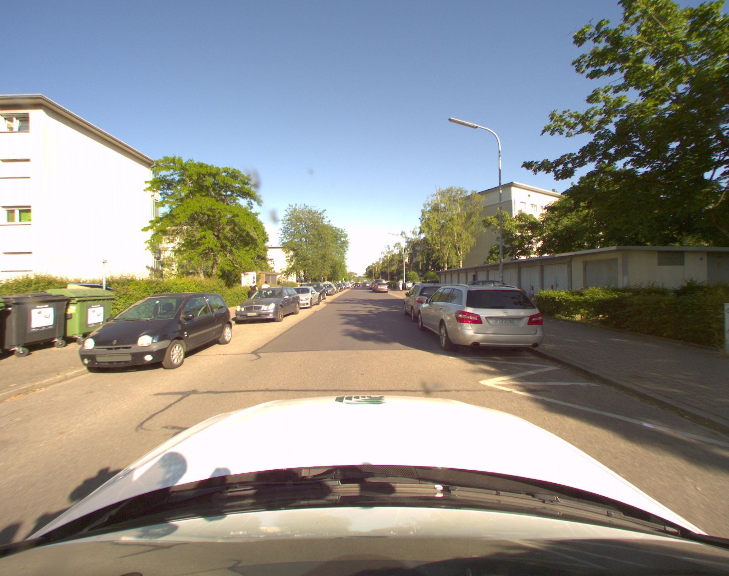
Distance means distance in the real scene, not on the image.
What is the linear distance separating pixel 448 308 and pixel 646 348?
391cm

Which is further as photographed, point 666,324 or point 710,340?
point 666,324

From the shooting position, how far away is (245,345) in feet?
25.2

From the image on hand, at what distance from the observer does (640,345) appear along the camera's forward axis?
6.58m

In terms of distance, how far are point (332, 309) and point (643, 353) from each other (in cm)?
1336

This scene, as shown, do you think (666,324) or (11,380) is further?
(666,324)

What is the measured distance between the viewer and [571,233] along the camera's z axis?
30300 mm

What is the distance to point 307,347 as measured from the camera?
7.21m

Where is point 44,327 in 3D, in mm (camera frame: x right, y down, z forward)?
(-7433, 908, 6778)

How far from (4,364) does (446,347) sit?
8.98 meters

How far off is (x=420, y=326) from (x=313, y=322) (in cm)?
428

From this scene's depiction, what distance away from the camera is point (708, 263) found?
44.7ft

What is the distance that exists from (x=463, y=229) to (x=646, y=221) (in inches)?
914

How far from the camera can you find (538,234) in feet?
107

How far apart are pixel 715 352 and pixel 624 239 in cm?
2239

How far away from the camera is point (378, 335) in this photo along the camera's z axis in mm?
8883

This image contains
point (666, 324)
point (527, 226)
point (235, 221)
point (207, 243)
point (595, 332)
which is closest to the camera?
point (666, 324)

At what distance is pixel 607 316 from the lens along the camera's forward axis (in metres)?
8.74

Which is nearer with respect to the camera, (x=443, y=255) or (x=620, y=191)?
(x=620, y=191)

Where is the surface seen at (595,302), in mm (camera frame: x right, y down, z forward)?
(6794, 425, 9175)

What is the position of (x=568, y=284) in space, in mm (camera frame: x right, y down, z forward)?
(11631, -200, 17707)

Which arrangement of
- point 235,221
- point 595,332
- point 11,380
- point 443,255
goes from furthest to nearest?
point 443,255 > point 235,221 > point 595,332 > point 11,380

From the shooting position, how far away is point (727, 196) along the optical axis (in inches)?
376
